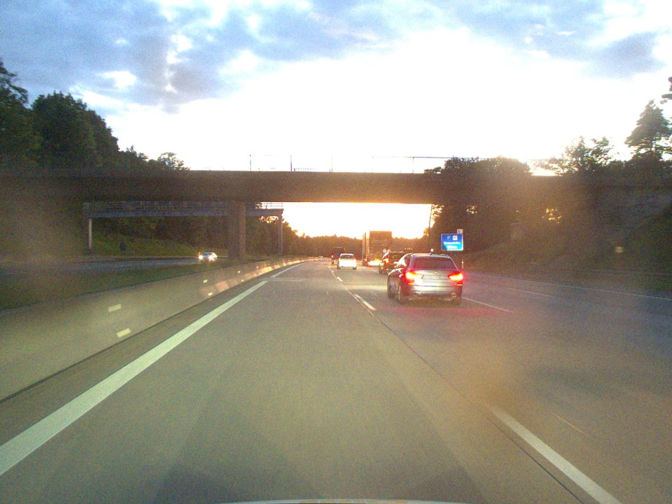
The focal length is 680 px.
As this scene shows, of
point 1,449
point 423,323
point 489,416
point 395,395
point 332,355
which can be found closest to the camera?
point 1,449

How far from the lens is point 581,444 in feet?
17.8

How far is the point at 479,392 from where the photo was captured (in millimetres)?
7237

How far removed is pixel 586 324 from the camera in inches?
580

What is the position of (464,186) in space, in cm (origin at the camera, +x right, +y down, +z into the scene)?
(859, -420, 4559)

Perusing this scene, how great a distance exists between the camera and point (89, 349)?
9446 mm

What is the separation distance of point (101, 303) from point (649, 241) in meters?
37.6

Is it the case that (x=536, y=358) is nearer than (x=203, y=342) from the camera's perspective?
Yes

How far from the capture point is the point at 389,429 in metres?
5.77

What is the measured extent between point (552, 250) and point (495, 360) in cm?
4592

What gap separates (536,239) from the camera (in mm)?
69415

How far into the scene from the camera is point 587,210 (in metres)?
46.6

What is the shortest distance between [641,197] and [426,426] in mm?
43530

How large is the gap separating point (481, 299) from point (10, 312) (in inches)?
653

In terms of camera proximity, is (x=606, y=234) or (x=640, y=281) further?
(x=606, y=234)

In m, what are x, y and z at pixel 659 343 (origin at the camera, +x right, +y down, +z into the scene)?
(5.53, 1.49, 11.75)

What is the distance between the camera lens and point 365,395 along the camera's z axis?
708 centimetres

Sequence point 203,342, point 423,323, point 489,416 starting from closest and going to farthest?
point 489,416 → point 203,342 → point 423,323

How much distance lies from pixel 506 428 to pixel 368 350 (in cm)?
455

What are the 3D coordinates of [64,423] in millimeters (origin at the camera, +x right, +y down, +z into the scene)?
(-2327, 1399, 5745)

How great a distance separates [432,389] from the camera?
743 centimetres

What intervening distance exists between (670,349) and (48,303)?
9394 mm

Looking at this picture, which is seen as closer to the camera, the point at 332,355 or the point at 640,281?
the point at 332,355
